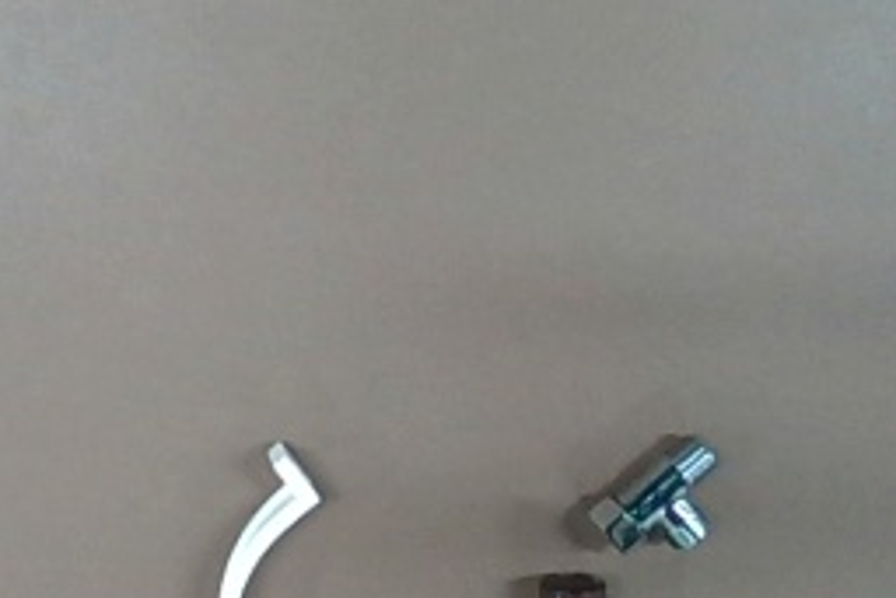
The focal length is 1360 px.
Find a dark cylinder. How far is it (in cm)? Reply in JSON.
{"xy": [568, 596], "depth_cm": 59.3}
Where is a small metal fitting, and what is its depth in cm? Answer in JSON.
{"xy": [656, 508], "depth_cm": 59.0}
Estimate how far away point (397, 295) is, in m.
0.589
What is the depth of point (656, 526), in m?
0.600
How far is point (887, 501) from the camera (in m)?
0.612
